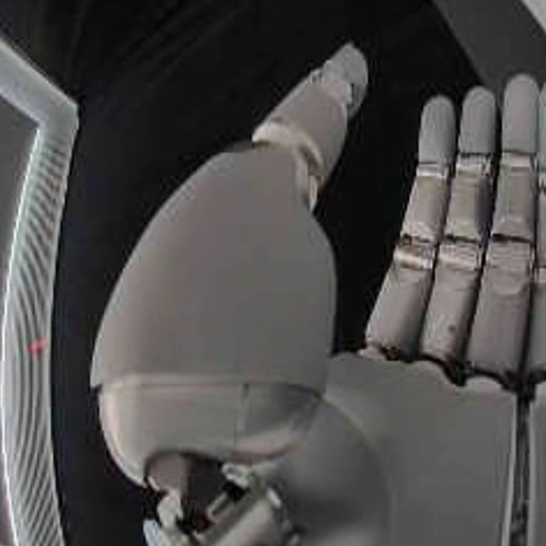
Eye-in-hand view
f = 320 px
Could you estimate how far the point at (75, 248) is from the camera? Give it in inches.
approx. 53.8 in
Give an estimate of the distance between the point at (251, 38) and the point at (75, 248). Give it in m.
approx. 1.080 m
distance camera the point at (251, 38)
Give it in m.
approx. 0.988 m
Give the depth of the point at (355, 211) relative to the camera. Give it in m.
approx. 0.666 m
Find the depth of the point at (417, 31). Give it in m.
approx. 0.673 m
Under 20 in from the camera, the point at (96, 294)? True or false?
false
